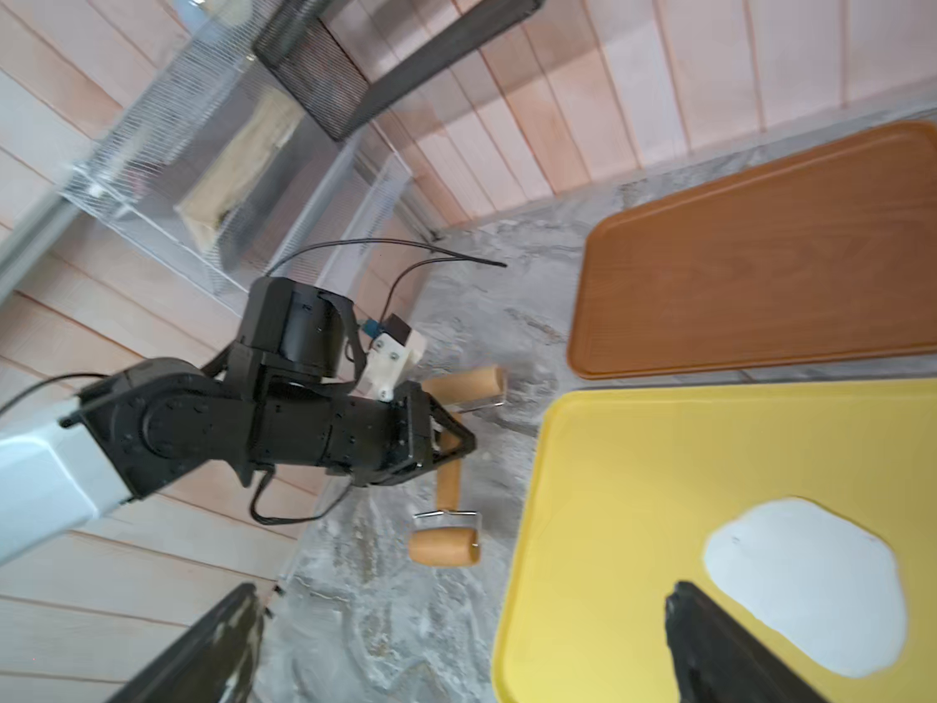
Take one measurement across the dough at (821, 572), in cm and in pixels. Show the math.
Actual span ≈ 8.2 cm
Edge pixels: (778, 632), (857, 525)
Span in pixels = sqrt((857 - 778)^2 + (632 - 525)^2) = 133 px
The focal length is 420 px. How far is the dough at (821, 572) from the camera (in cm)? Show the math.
Distance = focal length * actual span / span in pixels = 420 * 8.2 / 133 = 25.9 cm
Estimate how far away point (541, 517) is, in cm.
40.7
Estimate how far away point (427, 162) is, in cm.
76.2
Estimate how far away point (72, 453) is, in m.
0.21
